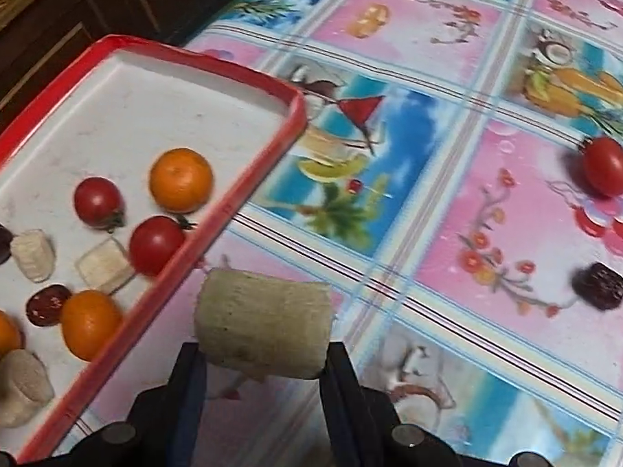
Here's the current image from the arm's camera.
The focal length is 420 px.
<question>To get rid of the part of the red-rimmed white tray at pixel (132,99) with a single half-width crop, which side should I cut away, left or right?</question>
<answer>Left.</answer>
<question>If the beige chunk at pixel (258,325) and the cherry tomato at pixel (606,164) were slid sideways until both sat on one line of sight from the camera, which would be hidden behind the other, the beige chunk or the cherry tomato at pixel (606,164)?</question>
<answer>The cherry tomato.</answer>
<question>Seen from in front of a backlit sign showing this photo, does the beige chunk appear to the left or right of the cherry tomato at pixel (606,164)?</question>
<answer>Left.</answer>
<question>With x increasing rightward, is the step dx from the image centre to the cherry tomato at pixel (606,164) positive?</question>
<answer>Yes.</answer>
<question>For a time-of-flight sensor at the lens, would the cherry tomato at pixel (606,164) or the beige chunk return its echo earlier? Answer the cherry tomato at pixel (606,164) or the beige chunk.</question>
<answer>The beige chunk.</answer>
